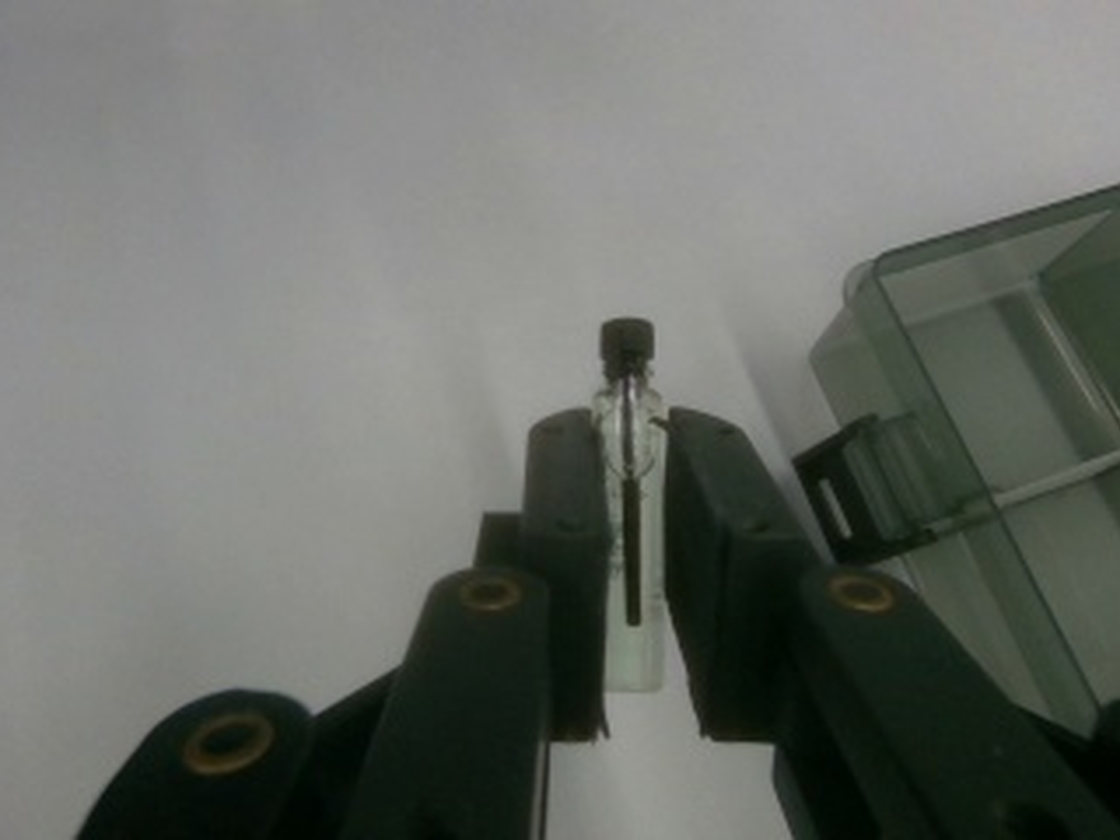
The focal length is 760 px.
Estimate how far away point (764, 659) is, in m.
0.075
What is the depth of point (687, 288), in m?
0.185
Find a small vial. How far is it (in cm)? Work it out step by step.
Position in the image: (628, 411)
Edges: (630, 320), (630, 691)
Span in the image = 691 - 320 = 371 px
Real span: about 4.3 cm
Distance = focal length * real span / span in the image = 760 * 4.3 / 371 = 8.8 cm
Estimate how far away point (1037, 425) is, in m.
0.176
